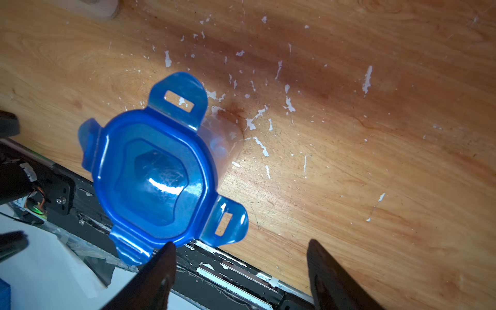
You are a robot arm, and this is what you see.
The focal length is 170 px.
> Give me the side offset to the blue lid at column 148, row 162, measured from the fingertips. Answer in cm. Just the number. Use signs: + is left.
5.7
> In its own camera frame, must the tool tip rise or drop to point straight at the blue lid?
up
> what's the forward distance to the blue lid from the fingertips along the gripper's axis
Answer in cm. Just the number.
2.8
